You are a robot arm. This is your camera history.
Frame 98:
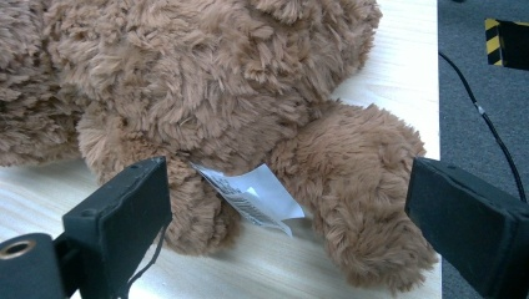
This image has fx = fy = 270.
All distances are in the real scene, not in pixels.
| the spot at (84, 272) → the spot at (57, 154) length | 0.133 meters |
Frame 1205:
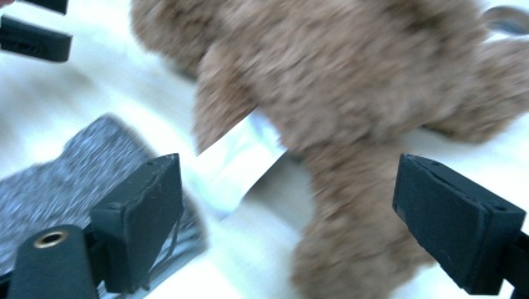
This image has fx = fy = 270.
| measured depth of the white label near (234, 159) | 0.177 meters |
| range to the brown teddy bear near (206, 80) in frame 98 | 0.119 meters |
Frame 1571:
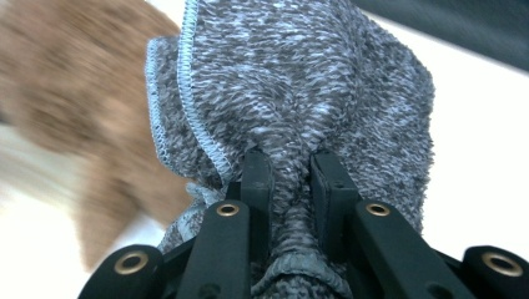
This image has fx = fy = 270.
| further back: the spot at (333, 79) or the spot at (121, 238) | the spot at (121, 238) |
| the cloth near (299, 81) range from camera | 0.108 meters |
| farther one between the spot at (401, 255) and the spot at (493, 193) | the spot at (493, 193) |
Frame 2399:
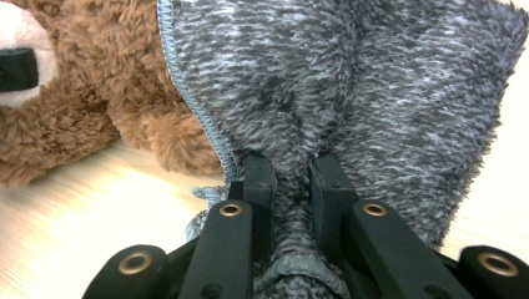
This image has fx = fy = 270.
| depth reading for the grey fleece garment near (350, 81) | 0.092 meters |
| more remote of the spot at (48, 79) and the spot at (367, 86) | the spot at (48, 79) |
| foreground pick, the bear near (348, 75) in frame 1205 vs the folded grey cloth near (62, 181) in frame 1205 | the bear |
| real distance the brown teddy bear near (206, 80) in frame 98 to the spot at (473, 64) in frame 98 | 1.391 meters |
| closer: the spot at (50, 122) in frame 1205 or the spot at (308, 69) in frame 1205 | the spot at (308, 69) in frame 1205 |
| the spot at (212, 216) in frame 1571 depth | 0.068 meters |
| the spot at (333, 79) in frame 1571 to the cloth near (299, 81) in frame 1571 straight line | 0.013 meters |
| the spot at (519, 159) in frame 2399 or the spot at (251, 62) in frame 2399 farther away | the spot at (519, 159) in frame 2399 |
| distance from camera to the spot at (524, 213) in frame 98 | 0.058 meters |
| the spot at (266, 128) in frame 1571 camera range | 0.095 meters |
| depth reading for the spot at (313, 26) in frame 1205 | 0.153 meters |
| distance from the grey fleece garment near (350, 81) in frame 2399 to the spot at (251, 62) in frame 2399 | 0.034 meters |
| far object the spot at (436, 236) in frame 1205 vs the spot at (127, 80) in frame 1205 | the spot at (127, 80) in frame 1205 |
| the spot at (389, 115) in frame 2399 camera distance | 0.092 meters |
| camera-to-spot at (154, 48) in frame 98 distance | 0.119 meters |
